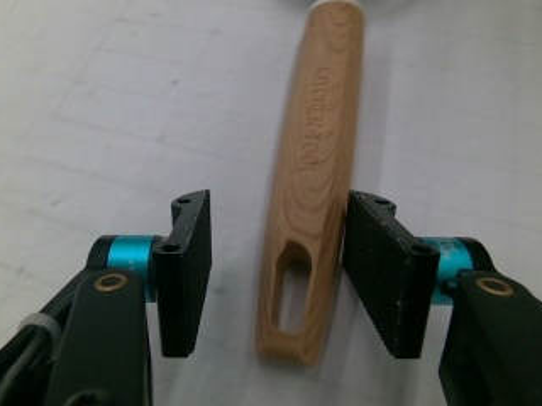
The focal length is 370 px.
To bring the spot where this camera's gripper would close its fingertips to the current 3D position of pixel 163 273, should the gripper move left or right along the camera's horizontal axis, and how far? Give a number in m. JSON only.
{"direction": "left", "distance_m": 0.022}

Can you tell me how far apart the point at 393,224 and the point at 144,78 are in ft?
0.393

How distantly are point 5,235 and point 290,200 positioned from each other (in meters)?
0.100

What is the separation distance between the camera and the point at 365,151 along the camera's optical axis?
0.430 ft

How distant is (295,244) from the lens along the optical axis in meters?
0.108

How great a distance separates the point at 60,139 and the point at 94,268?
3.58 inches

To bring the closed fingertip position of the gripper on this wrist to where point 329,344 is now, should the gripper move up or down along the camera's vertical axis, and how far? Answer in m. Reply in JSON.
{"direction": "down", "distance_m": 0.032}

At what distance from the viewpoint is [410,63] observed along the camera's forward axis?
14.8 centimetres

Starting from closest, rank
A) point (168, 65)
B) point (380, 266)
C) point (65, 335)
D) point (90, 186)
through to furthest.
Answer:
point (65, 335)
point (380, 266)
point (90, 186)
point (168, 65)

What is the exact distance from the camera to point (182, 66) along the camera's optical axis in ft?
0.500

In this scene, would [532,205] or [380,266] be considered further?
[532,205]

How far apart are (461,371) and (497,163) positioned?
0.280 ft

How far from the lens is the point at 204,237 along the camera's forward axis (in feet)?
0.287

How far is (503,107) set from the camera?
0.451ft

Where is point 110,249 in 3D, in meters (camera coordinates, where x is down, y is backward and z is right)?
(0.010, -0.073, -0.033)

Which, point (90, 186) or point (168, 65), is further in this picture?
point (168, 65)

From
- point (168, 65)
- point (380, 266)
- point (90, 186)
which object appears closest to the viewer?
point (380, 266)

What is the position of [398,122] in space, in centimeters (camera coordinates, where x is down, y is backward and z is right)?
(-2.9, -13.6, 4.6)

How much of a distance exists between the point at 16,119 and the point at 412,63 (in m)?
0.162

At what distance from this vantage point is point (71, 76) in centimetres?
15.3

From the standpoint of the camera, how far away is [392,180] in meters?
0.126

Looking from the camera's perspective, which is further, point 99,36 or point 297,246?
point 99,36

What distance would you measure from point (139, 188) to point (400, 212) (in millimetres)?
89

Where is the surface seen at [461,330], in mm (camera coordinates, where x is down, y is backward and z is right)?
(22, -65, 33)

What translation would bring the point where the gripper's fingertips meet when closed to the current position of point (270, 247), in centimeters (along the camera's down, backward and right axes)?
(0.6, 0.4, -0.2)

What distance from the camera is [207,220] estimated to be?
93 millimetres

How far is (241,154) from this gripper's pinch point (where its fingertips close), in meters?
0.033
